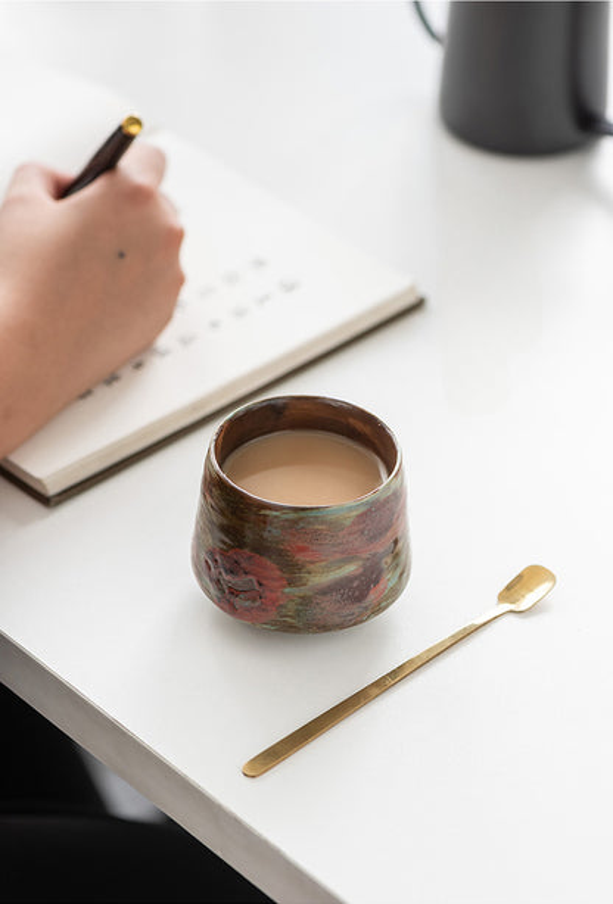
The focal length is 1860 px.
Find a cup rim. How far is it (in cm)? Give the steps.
Pixel: (289, 504)
Edges: (209, 448), (401, 458)
Size in pixels = √((401 - 209)² + (458 - 448)²) = 192 px
Physical size ≈ 7.4 cm
Depth = focal length × physical size / size in pixels = 1860 × 7.4 / 192 = 71.7 cm
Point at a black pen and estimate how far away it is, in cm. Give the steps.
Pixel: (106, 153)
Edges: (67, 196), (139, 119)
Size in pixels = √((139 - 67)² + (196 - 119)²) = 105 px
Physical size ≈ 4.8 cm
Depth = focal length × physical size / size in pixels = 1860 × 4.8 / 105 = 85.0 cm
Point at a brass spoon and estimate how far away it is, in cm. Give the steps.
Pixel: (320, 725)
Edges: (243, 772), (553, 574)
Size in pixels = √((553 - 243)² + (772 - 574)²) = 368 px
Physical size ≈ 14.3 cm
Depth = focal length × physical size / size in pixels = 1860 × 14.3 / 368 = 72.3 cm
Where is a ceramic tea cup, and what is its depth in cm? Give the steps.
Pixel: (301, 535)
Edges: (301, 632), (304, 396)
Size in pixels = √((304 - 301)² + (632 - 396)²) = 236 px
Physical size ≈ 9.0 cm
Depth = focal length × physical size / size in pixels = 1860 × 9.0 / 236 = 70.9 cm
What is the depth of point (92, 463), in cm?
81.2
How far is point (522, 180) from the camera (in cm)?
104.9
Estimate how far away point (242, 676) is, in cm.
72.1
